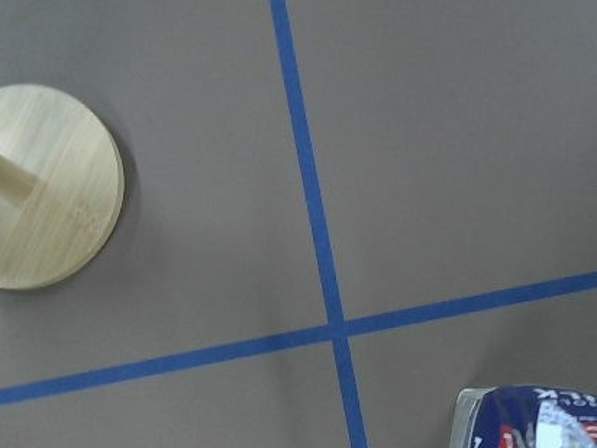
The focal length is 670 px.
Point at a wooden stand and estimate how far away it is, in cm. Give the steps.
Pixel: (23, 202)
Edge pixels: (12, 86), (28, 288)
Size in pixels = √((28 - 12)² + (288 - 86)²) = 203 px
True size ≈ 12.9 cm
Depth = focal length × true size / size in pixels = 670 × 12.9 / 203 = 42.6 cm
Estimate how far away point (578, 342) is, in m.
0.411
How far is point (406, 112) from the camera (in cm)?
42.9
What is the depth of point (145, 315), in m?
0.421
